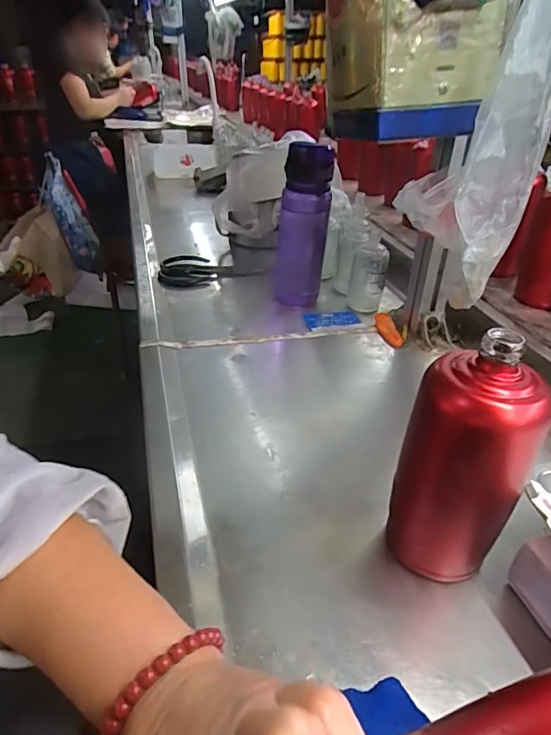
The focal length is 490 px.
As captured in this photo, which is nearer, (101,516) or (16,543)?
(16,543)

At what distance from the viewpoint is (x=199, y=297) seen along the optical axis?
0.797 meters

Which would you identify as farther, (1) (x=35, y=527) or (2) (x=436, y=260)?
(2) (x=436, y=260)

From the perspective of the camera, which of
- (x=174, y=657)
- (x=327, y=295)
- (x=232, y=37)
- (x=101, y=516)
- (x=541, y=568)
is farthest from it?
(x=232, y=37)

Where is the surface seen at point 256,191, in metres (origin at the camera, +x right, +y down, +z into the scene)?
(-0.035, -0.319, 0.881)

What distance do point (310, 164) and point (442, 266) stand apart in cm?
23.0

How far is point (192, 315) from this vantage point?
29.48 inches

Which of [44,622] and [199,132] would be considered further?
[199,132]

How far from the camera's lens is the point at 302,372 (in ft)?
2.414

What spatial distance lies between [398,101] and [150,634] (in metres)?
0.489

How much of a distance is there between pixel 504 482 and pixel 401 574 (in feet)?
0.377

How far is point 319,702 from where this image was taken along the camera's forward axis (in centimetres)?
16.8

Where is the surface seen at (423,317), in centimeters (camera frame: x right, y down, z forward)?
(20.9, -7.1, 68.8)

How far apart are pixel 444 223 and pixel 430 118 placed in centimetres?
11.4

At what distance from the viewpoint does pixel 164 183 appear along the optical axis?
139.4 cm

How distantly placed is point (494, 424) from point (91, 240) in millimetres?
1386

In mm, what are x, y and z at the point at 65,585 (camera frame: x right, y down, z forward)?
(-105, 109, 242)

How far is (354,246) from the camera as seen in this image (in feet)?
2.500

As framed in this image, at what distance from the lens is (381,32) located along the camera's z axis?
0.447 m

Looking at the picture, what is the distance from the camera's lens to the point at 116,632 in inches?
8.97

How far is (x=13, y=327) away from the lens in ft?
6.696

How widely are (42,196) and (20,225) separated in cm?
9.8

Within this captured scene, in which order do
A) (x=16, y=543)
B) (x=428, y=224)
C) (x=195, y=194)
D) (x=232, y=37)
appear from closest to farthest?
(x=16, y=543) → (x=428, y=224) → (x=195, y=194) → (x=232, y=37)
